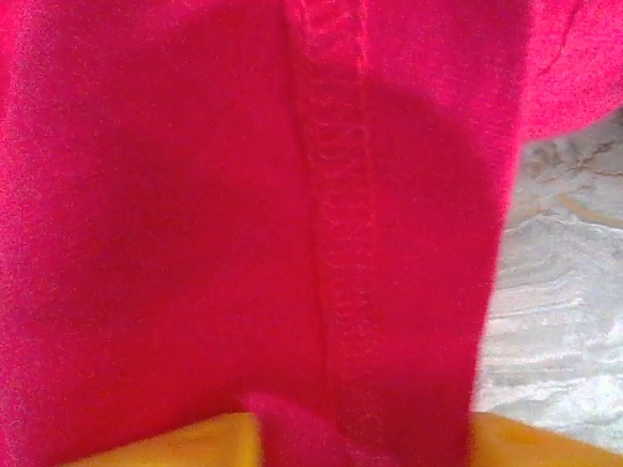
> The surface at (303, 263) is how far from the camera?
9.6 centimetres
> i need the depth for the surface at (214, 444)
7.6 centimetres
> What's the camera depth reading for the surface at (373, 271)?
9.3 centimetres
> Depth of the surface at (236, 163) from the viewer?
9.6 centimetres
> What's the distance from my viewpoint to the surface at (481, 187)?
9.3 centimetres
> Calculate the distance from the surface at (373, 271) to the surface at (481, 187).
2.7 centimetres
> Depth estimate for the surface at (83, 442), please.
9.0 centimetres
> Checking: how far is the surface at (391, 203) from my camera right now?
9.2 centimetres
